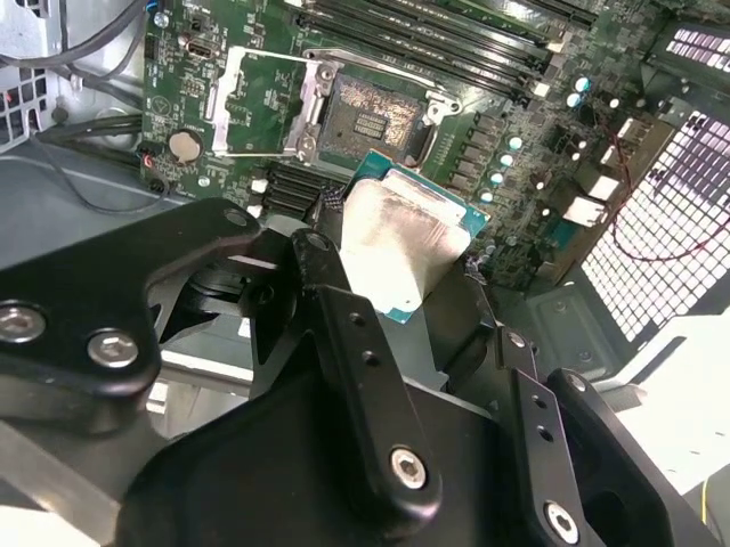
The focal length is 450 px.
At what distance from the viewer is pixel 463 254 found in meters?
0.15

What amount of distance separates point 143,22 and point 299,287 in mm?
262

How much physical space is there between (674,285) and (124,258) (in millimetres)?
252

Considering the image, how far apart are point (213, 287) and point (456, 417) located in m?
0.06

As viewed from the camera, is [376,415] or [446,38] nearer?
[376,415]

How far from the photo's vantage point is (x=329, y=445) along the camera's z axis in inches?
2.67

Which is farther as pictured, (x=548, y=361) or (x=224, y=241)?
(x=548, y=361)

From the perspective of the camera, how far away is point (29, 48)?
19.5 centimetres

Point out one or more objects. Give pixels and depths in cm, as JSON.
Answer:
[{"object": "cpu cover", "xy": [257, 103], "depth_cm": 28.6}]

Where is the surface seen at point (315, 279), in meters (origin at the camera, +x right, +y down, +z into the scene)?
(-0.010, 0.002, 0.096)

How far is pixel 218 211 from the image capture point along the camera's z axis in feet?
0.33

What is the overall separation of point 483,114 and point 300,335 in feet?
0.79

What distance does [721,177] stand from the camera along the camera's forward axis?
0.719 feet

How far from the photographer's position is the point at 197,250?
8.7cm

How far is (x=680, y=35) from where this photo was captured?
0.24m

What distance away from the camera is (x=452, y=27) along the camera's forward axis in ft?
0.84

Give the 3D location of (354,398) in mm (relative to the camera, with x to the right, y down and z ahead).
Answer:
(-1, 19, 68)

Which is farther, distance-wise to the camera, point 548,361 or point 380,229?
point 548,361
